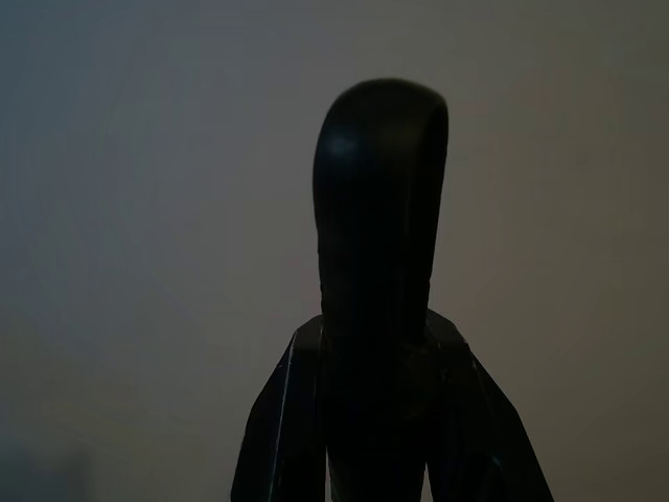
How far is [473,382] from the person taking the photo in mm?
74

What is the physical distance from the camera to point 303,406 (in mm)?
71

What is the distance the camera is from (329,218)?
64mm

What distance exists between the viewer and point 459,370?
77 millimetres

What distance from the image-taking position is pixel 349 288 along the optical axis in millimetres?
66

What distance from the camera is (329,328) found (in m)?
0.072

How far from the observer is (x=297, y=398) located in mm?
72

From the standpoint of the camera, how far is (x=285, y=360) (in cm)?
7.9
